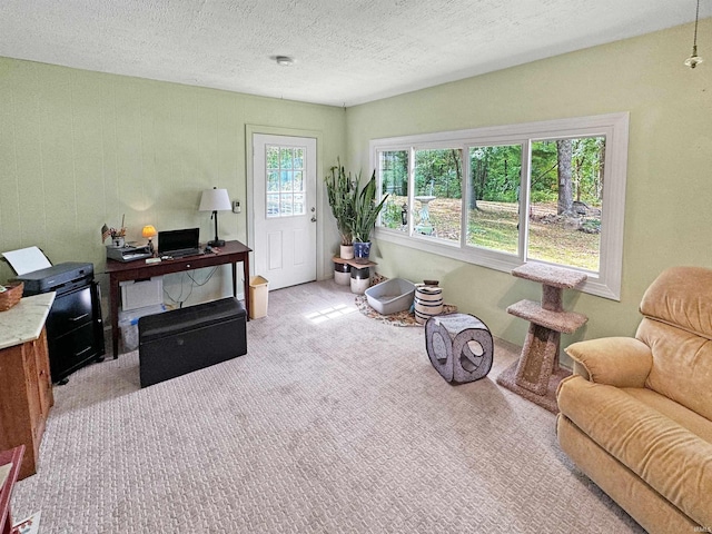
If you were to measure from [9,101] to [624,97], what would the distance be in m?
4.58

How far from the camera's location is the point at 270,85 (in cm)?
409

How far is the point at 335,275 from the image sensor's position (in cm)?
548

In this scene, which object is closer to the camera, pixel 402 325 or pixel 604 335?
pixel 604 335

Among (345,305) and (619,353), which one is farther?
(345,305)

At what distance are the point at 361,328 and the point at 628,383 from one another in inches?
91.4

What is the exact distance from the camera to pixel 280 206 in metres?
5.02

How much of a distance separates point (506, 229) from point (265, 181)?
2811 mm

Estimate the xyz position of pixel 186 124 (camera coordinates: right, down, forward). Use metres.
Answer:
(-1.74, -1.47, 4.11)

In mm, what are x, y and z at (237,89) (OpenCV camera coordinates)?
(-1270, -1903, 4297)

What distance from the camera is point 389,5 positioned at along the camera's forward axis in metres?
2.22

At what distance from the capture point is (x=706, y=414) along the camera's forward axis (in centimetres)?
190

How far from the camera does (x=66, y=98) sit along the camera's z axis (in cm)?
343

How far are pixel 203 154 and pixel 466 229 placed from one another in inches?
113

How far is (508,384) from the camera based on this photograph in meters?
2.85

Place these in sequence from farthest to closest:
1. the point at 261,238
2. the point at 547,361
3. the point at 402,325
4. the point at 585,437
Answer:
the point at 261,238
the point at 402,325
the point at 547,361
the point at 585,437

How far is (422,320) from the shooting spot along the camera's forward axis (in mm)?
4059

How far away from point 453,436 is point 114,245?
3254 mm

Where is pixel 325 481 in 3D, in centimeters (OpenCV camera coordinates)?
(-15, 107, 201)

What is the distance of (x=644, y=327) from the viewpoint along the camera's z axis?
7.47 ft

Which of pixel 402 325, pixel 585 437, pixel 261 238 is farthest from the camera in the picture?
pixel 261 238

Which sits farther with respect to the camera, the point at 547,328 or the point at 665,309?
the point at 547,328

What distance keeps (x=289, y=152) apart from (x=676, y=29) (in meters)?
3.77
